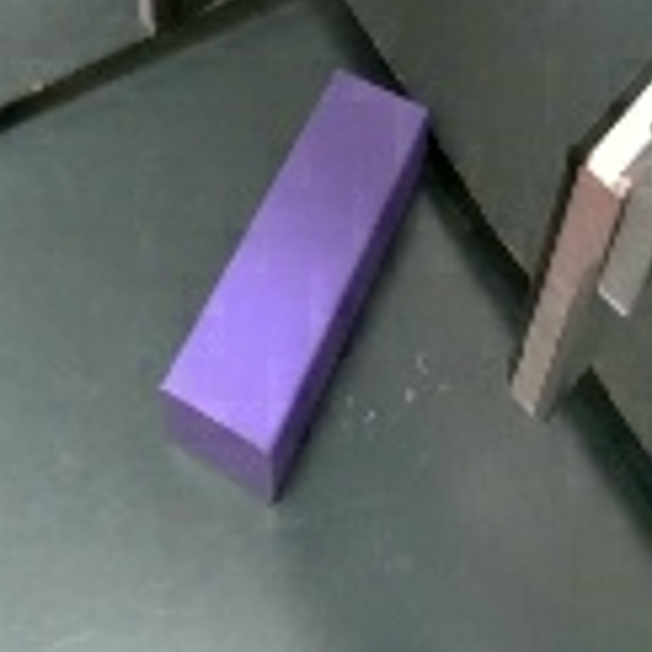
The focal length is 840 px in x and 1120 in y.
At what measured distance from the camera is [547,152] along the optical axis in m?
0.239

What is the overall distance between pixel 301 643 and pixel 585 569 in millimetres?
72

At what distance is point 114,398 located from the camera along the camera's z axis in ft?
0.761

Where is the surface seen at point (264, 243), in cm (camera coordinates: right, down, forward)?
(-1.7, -1.7, 23.1)

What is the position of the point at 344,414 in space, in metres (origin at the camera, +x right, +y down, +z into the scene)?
(0.005, 0.018, 0.231)

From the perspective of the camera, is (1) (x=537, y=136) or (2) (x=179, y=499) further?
(1) (x=537, y=136)

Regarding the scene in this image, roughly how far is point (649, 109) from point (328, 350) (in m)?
0.123

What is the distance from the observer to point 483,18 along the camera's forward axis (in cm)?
25.7

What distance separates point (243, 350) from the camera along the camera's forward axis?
0.214m

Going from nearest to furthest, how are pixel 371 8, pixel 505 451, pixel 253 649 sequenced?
1. pixel 253 649
2. pixel 505 451
3. pixel 371 8

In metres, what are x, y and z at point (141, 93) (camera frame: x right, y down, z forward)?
(-0.064, -0.060, 0.286)

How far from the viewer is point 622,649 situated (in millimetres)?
203

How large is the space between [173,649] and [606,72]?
16.1 centimetres

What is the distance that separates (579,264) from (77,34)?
212mm

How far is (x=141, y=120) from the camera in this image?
0.281 m

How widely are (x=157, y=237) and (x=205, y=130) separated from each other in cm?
3.7

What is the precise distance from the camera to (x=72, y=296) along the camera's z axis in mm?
247

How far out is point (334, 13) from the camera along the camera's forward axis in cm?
30.6

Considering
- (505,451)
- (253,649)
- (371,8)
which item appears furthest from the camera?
(371,8)

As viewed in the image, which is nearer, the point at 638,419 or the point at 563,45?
the point at 638,419

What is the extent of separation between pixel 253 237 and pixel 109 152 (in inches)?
2.82

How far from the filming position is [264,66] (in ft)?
0.961
